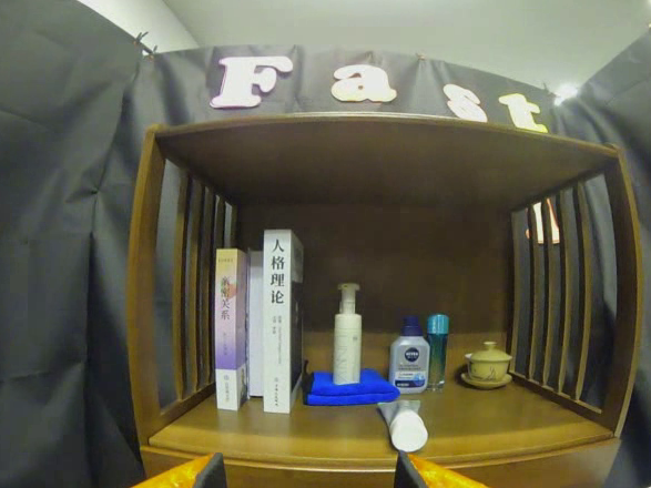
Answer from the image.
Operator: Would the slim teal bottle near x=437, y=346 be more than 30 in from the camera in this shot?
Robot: No
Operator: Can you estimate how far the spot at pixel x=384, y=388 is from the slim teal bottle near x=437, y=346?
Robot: 5.3 in
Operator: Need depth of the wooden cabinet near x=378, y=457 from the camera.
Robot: 11.4 in
